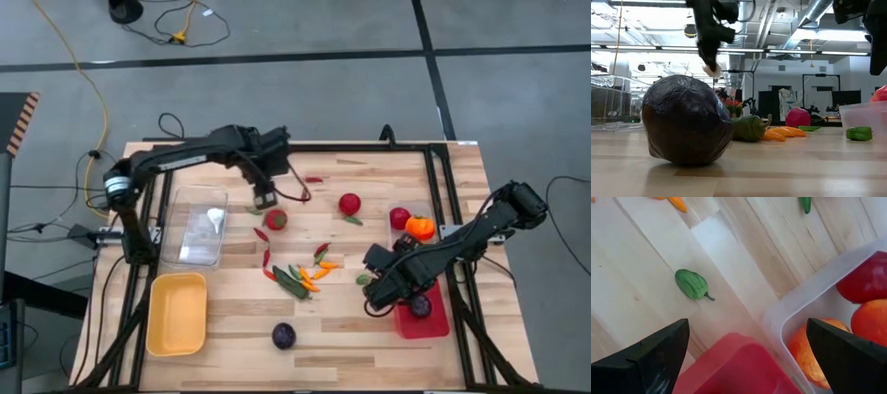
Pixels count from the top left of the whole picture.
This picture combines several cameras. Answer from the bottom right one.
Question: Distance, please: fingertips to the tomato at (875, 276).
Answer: My estimate: 17.4 centimeters.

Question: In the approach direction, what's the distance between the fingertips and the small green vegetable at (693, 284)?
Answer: Around 8.7 centimeters forward.

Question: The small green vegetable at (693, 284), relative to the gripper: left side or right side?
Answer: For the small green vegetable at (693, 284), it's left.

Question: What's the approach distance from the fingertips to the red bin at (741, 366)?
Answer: 8.7 centimeters forward.

